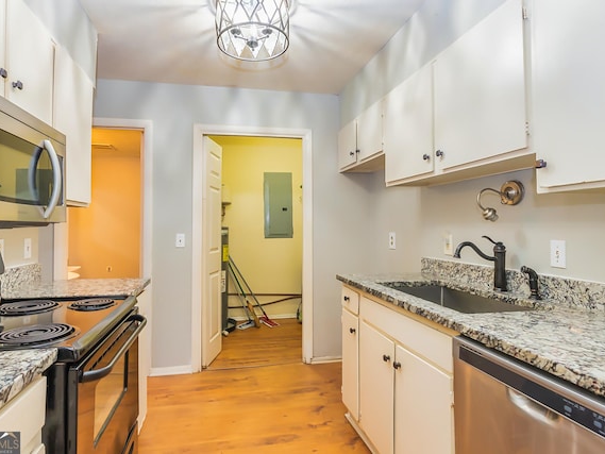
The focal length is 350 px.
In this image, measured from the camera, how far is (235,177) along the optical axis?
4556 mm

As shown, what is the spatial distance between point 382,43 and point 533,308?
1.86 meters

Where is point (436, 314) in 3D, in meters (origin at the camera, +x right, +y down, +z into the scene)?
(0.47, 0.30, 1.24)

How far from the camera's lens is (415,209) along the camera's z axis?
2404 mm

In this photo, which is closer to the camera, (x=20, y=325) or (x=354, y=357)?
(x=20, y=325)

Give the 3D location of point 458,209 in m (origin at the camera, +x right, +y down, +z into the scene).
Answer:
(0.88, -0.10, 1.99)

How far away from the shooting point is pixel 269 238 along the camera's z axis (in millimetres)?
4623

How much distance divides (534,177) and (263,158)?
3.51 meters

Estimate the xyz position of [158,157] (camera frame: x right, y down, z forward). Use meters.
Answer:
(-1.17, -0.56, 2.83)

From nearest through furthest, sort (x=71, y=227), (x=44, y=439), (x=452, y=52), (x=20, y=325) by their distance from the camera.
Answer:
(x=44, y=439), (x=20, y=325), (x=452, y=52), (x=71, y=227)

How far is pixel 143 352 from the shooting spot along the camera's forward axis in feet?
6.17

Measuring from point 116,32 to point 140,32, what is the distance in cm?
15

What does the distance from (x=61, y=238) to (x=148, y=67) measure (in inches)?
55.3

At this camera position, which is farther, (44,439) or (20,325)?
(20,325)

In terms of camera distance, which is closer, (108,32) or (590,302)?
(590,302)

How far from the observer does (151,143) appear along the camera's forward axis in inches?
111

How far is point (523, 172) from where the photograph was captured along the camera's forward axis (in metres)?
1.57

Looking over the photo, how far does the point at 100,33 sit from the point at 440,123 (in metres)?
2.14

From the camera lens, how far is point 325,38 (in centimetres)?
227

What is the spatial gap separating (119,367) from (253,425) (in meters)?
1.10

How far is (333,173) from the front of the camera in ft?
10.3

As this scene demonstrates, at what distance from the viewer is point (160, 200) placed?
2.81 m

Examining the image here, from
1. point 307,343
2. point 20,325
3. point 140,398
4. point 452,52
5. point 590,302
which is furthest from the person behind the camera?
point 307,343
